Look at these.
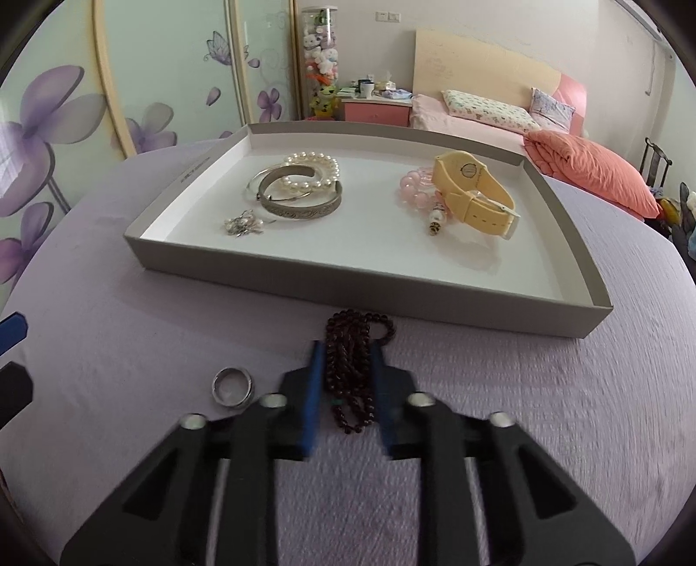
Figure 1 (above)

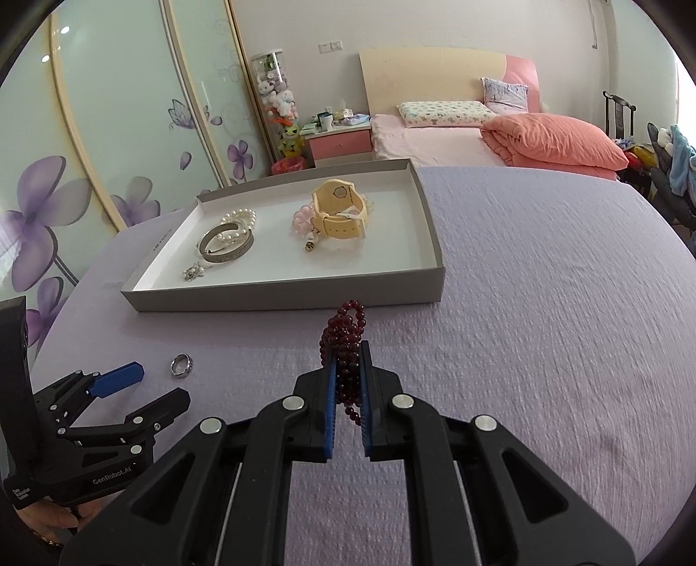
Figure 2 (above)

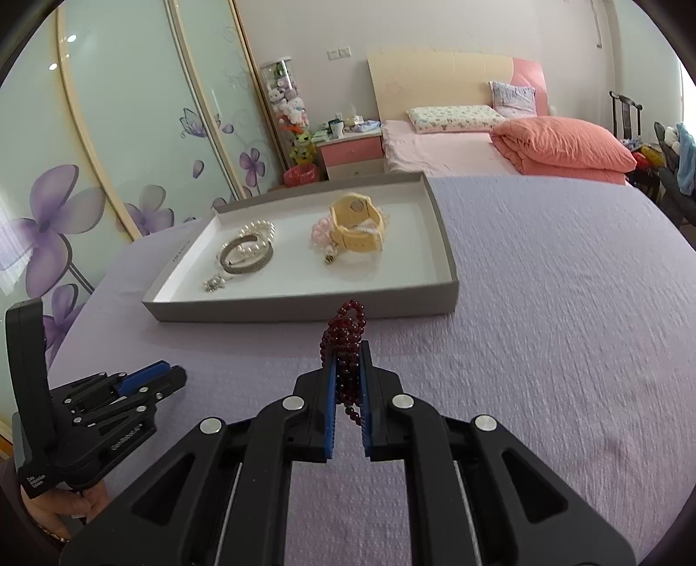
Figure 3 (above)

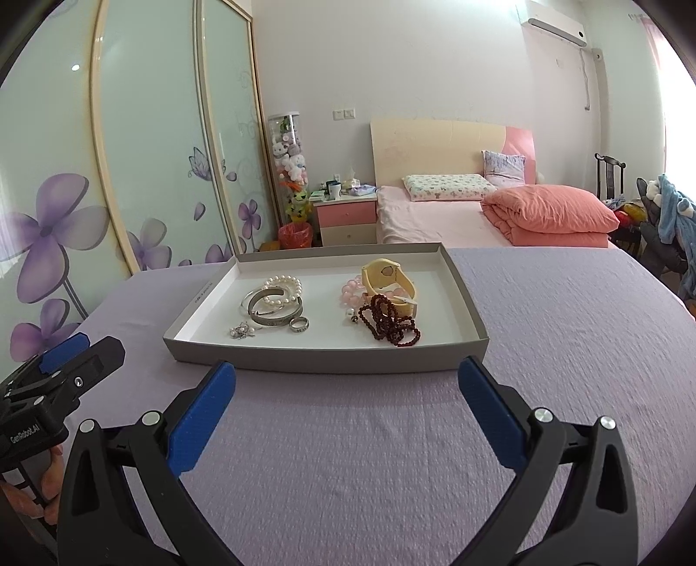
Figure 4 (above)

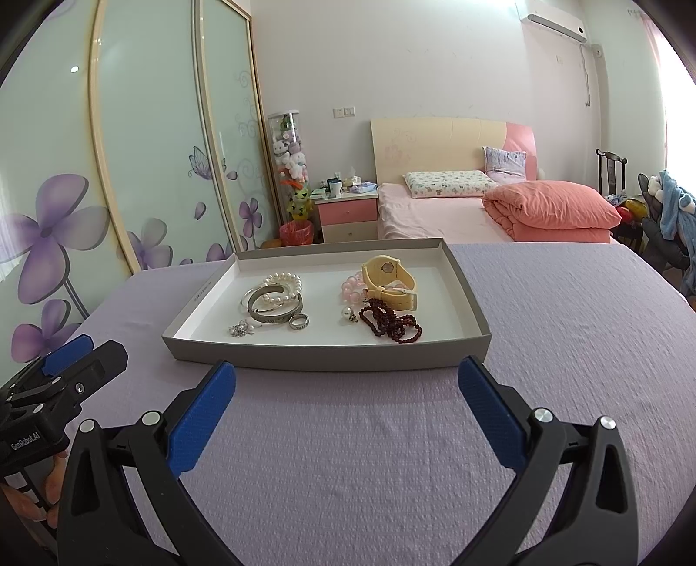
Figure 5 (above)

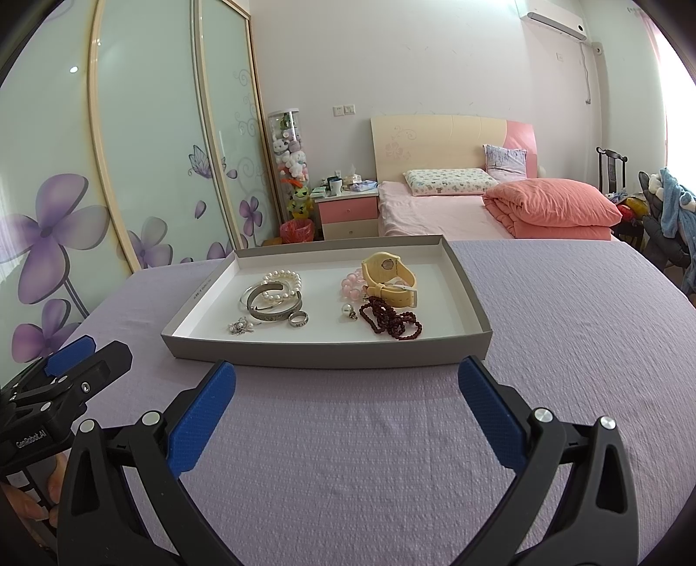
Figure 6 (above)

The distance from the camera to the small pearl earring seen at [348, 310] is 29.0 cm.
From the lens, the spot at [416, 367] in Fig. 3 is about 17.3 cm away.
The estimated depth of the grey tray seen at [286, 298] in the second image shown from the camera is 19.5 cm.
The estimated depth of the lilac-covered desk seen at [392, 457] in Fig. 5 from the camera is 15.4 cm.
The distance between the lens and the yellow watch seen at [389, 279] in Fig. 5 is 32.0 cm.
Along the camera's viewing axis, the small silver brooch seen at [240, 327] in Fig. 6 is 28.2 cm out.
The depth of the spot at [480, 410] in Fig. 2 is 12.9 cm.
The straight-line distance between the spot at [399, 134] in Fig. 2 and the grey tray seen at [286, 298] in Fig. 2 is 153.4 cm.
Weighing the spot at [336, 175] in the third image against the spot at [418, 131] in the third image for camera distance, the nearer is the spot at [418, 131] in the third image.
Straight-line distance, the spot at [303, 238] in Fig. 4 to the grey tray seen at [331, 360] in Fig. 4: 180.0 cm.
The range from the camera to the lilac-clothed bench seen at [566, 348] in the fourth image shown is 20.5 cm.
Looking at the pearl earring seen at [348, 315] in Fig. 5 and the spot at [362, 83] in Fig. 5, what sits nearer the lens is the pearl earring seen at [348, 315] in Fig. 5.
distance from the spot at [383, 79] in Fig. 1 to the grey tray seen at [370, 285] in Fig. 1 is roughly 209.9 cm
